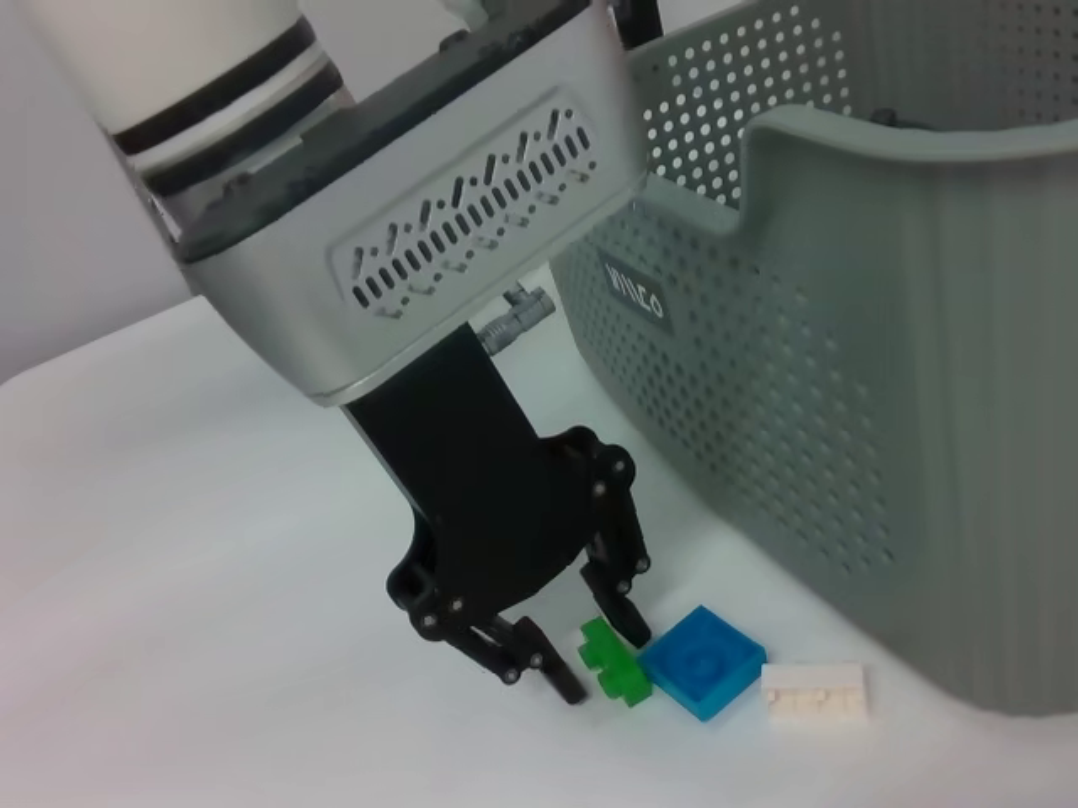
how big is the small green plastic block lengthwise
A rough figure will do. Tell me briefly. Roughly 0.04 m.
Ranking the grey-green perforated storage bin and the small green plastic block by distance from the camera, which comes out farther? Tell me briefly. The small green plastic block is deeper.
